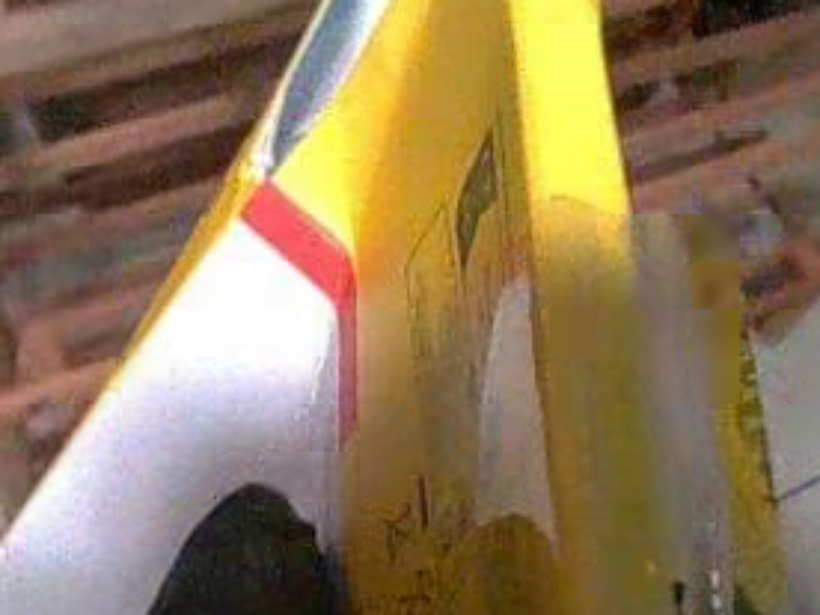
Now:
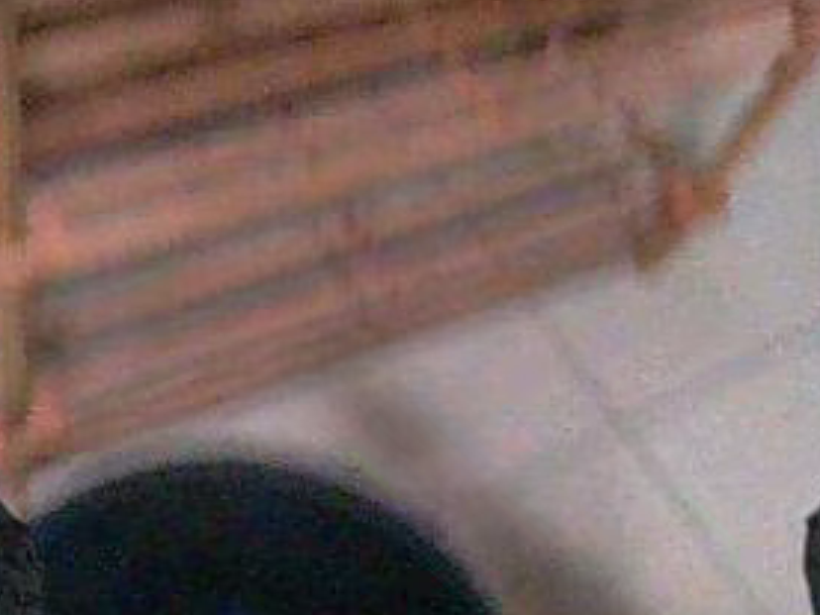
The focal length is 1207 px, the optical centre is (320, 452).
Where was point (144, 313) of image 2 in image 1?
hidden
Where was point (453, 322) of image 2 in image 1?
hidden
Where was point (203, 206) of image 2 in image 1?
hidden
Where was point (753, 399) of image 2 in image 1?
out of view
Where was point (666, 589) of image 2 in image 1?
out of view
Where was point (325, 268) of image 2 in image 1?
hidden
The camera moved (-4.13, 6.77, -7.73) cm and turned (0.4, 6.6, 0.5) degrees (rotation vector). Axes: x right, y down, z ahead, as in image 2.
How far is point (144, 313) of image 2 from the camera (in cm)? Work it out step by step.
Same point in image 1: hidden, so can't triangulate
Estimated depth ~ 79.9 cm
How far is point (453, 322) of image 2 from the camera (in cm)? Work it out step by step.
Same point in image 1: hidden, so can't triangulate
Estimated depth ~ 88.2 cm
